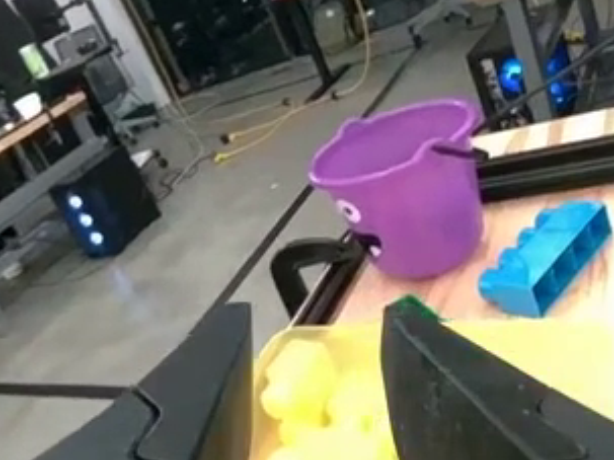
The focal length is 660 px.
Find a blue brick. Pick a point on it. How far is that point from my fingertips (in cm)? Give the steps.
Where the fingertips would meet: at (324, 334), depth ≈ 11.0 cm
Blue brick: at (527, 282), depth ≈ 52.1 cm
Ahead = object depth - fingertip depth = 52.1 - 11.0 = 41.1 cm
Right of the fingertips ≈ 20.0 cm
Down from the fingertips ≈ 3.1 cm
Distance = √(ahead² + right² + down²) = √(41.1² + 20.0² + 3.1²) = 45.8 cm
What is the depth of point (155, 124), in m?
5.909
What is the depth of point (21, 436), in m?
2.485
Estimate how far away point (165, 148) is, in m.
5.309
